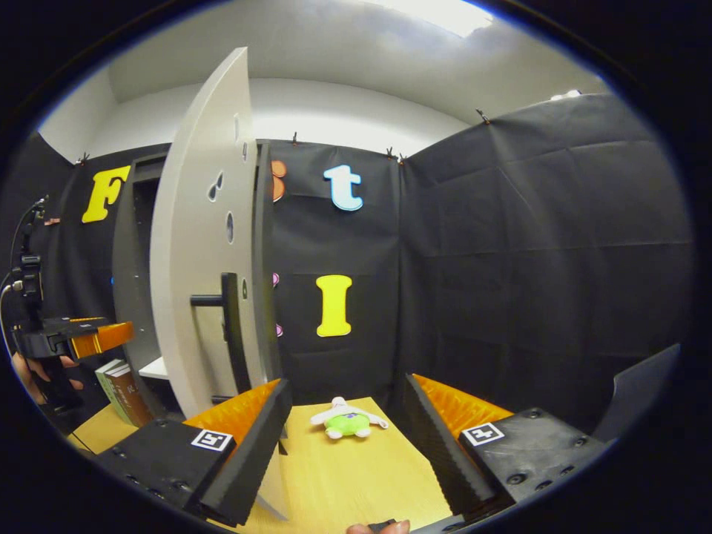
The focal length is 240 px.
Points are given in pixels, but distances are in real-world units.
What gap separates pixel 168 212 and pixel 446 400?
241 mm

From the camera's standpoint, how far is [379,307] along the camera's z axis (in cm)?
122.1

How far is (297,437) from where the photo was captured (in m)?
0.57

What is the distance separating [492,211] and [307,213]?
2.708 feet

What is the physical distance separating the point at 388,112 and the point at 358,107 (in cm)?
24.5

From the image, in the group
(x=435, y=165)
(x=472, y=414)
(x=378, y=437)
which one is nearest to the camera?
(x=472, y=414)

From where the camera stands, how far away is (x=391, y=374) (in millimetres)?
1228

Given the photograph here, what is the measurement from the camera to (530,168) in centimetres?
60.5

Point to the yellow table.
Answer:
(340, 482)

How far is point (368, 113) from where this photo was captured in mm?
1348

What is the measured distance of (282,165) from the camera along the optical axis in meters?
1.08

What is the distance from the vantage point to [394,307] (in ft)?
4.12

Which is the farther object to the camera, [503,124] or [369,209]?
[369,209]

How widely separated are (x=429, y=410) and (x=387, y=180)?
4.601 ft

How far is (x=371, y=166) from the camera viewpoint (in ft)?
4.24

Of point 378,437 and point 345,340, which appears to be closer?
point 378,437

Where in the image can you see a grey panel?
(637, 386)

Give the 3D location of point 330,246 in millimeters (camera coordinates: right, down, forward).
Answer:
(-123, -112, 1143)

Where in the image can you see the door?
[199, 245]

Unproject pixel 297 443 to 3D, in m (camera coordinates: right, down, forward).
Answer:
(-0.173, 0.632, 0.537)
